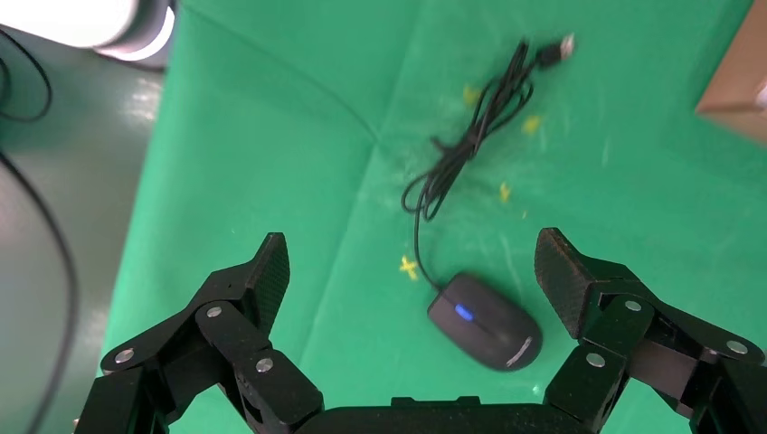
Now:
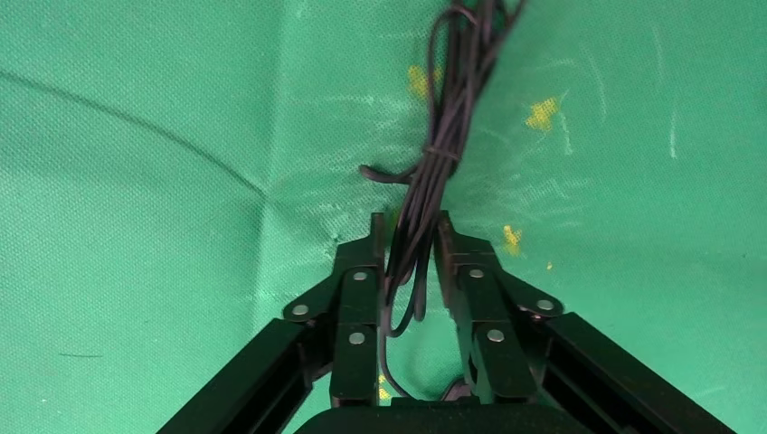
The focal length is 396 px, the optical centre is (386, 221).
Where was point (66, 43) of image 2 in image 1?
[305, 47]
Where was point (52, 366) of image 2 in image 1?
[243, 212]
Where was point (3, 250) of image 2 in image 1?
[243, 142]
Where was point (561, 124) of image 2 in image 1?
[541, 133]
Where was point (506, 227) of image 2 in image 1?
[503, 184]
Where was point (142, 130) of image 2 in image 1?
[326, 94]
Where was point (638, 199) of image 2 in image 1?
[581, 185]
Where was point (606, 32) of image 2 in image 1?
[572, 86]
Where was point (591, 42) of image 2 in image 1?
[563, 90]
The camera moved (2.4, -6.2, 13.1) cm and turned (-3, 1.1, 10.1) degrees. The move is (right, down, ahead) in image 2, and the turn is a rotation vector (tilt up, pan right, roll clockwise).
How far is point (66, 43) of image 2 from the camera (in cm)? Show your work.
In image 1: (305, 47)
Lens distortion: small
Corrected for the turn = (305, 47) rotated by (3, -1.1, -10.1) degrees = (263, 39)
Disparity in x = 263 - 66 = 197 px
Pixels from centre = 263 - 386 = -123 px
Depth = (focal length * move right - pixels from centre * move ahead) / disparity = (396 * 2.4 - (-123) * 13.1) / 197 = (950.4 - (-1611.3)) / 197 = 2561.7 / 197 = 13.0 cm
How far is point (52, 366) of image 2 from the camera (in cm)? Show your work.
In image 1: (243, 212)
Lens distortion: small
Corrected for the turn = (243, 212) rotated by (3, -1.1, -10.1) degrees = (233, 217)
Disparity in x = 233 - 52 = 181 px
Pixels from centre = 233 - 386 = -153 px
Depth = (focal length * move right - pixels from centre * move ahead) / disparity = (396 * 2.4 - (-153) * 13.1) / 181 = (950.4 - (-2004.3)) / 181 = 2954.7 / 181 = 16.3 cm
